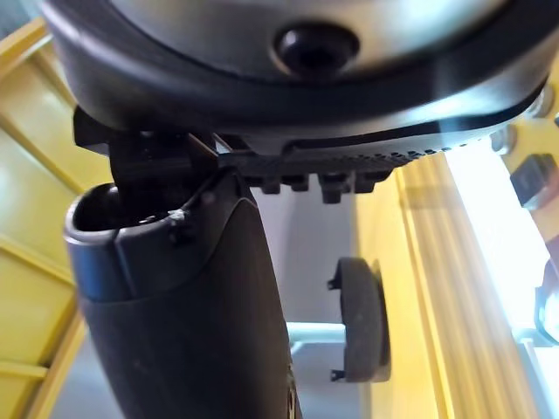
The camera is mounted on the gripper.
Q: The spot at (181, 71) closer than the spot at (479, 395)? Reply YES or NO.
A: YES
Q: The spot at (121, 195) is less than 0.093m from camera, true? Reply YES or NO.
A: YES
Q: ok so the spot at (247, 234) and the spot at (122, 46), which one is further away from the camera in this shot
A: spot at (247, 234)
Q: More than 0.085m between the camera and the spot at (98, 127)? Reply YES or NO.
A: NO
